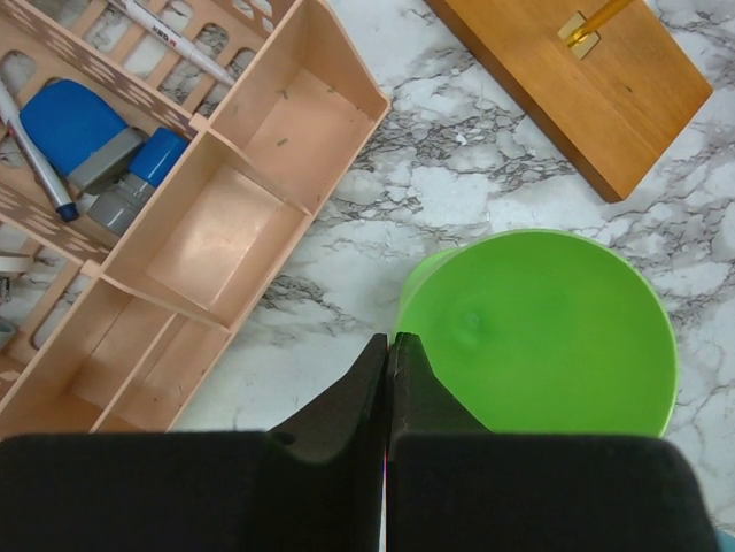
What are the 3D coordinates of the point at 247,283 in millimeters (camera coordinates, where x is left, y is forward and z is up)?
(69, 298, -4)

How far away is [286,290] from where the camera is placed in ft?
1.074

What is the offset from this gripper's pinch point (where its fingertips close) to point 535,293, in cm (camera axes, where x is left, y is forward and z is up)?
(-5.0, 1.8, 1.4)

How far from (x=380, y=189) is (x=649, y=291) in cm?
22.6

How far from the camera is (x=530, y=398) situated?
0.565 ft

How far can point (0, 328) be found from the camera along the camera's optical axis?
0.954ft

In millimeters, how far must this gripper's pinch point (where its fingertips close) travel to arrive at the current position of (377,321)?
188

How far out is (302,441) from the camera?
0.072 metres

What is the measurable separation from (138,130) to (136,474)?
1.020 ft

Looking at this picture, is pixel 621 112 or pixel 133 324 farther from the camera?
pixel 621 112

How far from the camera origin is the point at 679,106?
35.0 cm

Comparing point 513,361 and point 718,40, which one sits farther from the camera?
point 718,40

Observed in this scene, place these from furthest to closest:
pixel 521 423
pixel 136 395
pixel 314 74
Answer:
pixel 314 74 > pixel 136 395 > pixel 521 423

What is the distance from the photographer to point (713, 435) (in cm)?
38.1

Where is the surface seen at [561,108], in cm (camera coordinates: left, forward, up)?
(-13.5, 33.5, 11.7)

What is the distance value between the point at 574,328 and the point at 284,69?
217 mm

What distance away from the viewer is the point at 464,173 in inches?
13.61

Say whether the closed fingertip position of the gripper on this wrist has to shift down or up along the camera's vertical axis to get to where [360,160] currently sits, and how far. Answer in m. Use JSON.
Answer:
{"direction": "up", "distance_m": 0.097}

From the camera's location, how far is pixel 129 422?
0.300 metres

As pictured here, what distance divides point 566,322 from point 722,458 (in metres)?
0.345

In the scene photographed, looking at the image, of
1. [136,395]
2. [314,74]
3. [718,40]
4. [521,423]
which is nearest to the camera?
[521,423]

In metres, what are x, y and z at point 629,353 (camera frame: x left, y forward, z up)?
(-0.081, 0.144, -0.024)

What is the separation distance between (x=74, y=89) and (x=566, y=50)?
307 millimetres

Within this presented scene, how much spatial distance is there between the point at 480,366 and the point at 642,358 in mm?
61

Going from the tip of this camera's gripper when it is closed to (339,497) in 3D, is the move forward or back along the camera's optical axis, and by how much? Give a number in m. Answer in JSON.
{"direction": "back", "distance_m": 0.101}

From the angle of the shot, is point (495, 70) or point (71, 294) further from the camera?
point (495, 70)

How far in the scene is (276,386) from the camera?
0.327 meters
